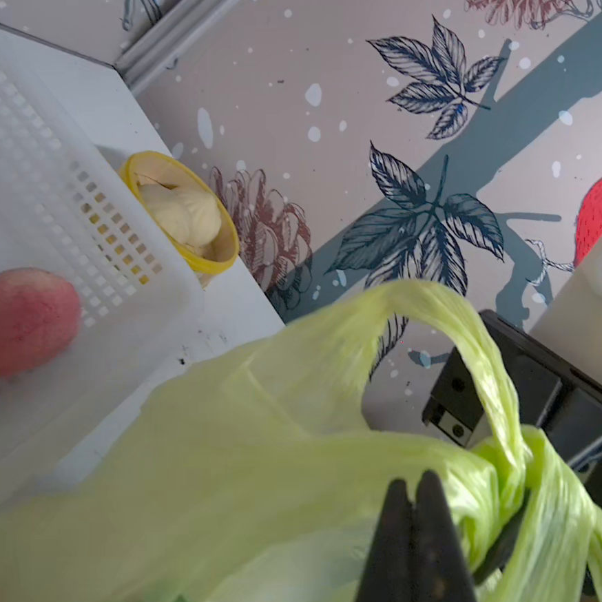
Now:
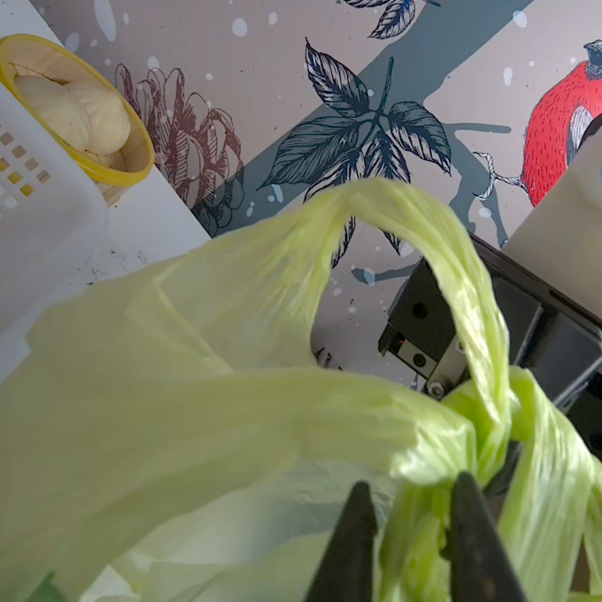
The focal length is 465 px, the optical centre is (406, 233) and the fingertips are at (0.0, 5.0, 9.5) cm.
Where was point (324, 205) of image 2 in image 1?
[371, 299]
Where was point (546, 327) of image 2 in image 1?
[565, 399]
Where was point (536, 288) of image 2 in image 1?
[558, 367]
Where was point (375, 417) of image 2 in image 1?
[414, 464]
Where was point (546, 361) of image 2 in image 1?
[563, 427]
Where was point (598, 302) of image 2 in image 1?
out of view
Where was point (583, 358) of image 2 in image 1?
[597, 427]
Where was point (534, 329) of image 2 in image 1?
[554, 400]
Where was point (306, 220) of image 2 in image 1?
[357, 309]
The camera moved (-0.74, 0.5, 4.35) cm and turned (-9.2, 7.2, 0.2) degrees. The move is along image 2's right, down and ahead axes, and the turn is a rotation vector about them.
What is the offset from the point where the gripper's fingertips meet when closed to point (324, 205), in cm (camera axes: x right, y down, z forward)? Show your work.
Match in image 1: (371, 299)
Lens distortion: small, but non-square pixels can throw off triangulation
Estimated depth ≈ 11.7 cm
Right of the camera = (x - centre x) × depth / focal length = (324 - 406) × 11.7 / 465 = -2.1 cm
Down from the camera = (y - centre y) × depth / focal length = (205 - 233) × 11.7 / 465 = -0.7 cm
Offset = (right, down, depth) - fingertips = (-2.1, -0.7, 11.7) - (0.0, 5.0, 9.5) = (-2.1, -5.7, 2.2) cm
Between the fingers? no
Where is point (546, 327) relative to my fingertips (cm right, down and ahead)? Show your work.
Match in image 1: (565, 399)
Lens distortion: small
Corrected for the turn = (565, 399) rotated by (9.2, -7.2, -0.2) degrees = (497, 314)
Disparity in x = 497 - 546 = -49 px
Pixels from centre = 497 - 406 = 91 px
Depth = (focal length × move right - pixels from centre × move ahead) / disparity = (465 × (-0.74) - 91 × 4.35) / (-49) = (-344.1 - 395.85) / (-49) = -739.95 / (-49) = 15.1 cm
Right of the camera ≈ 4.6 cm
Down from the camera ≈ 2.9 cm
Offset = (right, down, depth) - fingertips = (4.6, 2.9, 15.1) - (0.0, 5.0, 9.5) = (4.6, -2.1, 5.6) cm
Between the fingers? no
